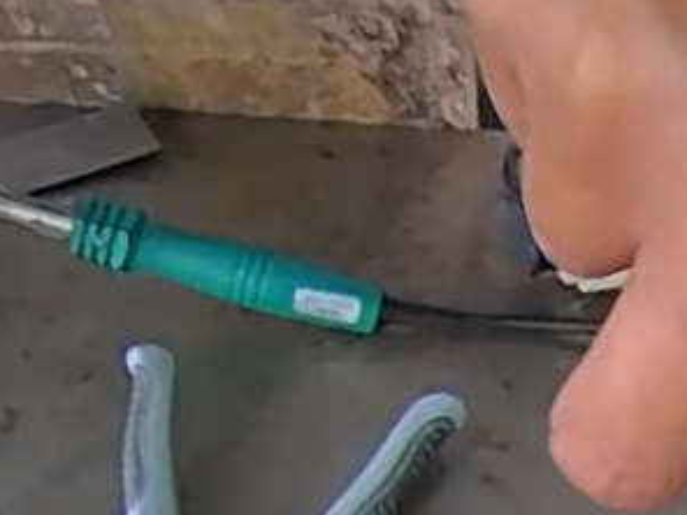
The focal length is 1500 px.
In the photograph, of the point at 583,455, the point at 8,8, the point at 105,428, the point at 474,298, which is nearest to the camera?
the point at 583,455

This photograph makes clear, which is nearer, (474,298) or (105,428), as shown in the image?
(105,428)

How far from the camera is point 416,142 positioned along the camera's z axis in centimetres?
73.6

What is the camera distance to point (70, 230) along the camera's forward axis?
1.964ft

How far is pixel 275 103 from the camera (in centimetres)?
74.7

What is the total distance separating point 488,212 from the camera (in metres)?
0.678

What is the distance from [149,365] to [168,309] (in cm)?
6.0

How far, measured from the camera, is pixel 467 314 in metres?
0.608

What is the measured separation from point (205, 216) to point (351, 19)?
11.3 cm

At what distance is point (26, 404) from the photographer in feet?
1.929

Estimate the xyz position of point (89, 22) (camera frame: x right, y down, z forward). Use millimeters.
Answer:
(-123, -114, 714)

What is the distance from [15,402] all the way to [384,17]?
0.240 metres

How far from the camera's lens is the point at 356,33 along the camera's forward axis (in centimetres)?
69.5

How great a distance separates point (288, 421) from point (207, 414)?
0.103ft

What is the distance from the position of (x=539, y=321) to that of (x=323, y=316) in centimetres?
8.6

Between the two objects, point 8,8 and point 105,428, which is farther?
point 8,8

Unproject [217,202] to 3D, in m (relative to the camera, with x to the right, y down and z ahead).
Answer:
(-0.058, -0.025, 0.691)

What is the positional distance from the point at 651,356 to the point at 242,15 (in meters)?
0.535

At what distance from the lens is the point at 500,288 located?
64.0cm

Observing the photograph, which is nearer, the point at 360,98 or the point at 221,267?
the point at 221,267

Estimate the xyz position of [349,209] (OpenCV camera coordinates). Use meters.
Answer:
(0.003, -0.022, 0.691)

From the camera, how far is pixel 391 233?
67.4 cm

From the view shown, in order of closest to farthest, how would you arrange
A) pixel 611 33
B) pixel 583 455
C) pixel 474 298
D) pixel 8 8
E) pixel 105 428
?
pixel 611 33 < pixel 583 455 < pixel 105 428 < pixel 474 298 < pixel 8 8
